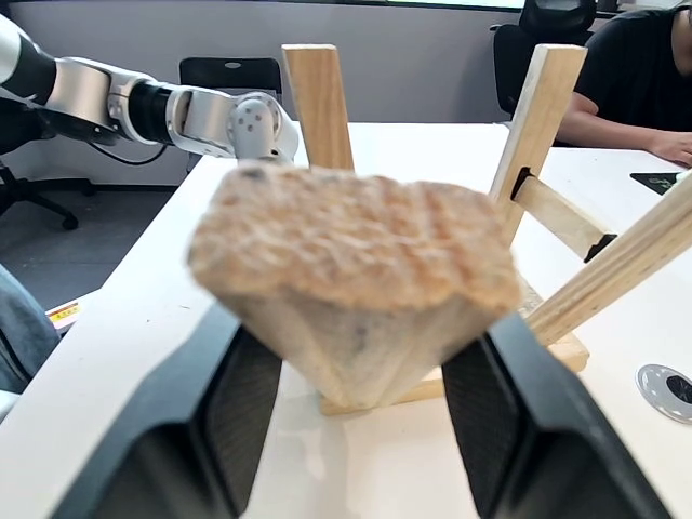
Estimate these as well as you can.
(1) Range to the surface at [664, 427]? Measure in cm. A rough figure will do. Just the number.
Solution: 26
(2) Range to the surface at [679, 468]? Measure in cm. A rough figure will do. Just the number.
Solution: 23
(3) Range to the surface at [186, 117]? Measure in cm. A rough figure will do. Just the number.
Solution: 31
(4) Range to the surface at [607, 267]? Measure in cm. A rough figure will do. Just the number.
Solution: 15
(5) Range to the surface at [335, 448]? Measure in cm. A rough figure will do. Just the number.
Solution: 24
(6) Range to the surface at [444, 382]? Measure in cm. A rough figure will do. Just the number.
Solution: 9
